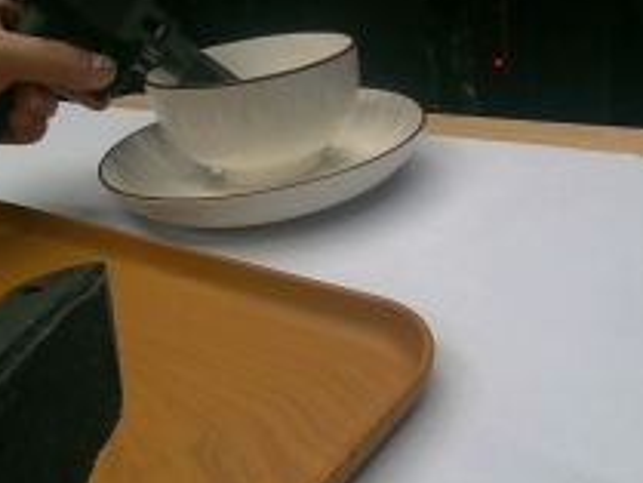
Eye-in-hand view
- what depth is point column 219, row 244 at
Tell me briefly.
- Maybe 32 cm.
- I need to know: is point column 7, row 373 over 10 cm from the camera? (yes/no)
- no
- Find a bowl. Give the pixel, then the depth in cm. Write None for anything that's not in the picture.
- column 259, row 99, 32 cm
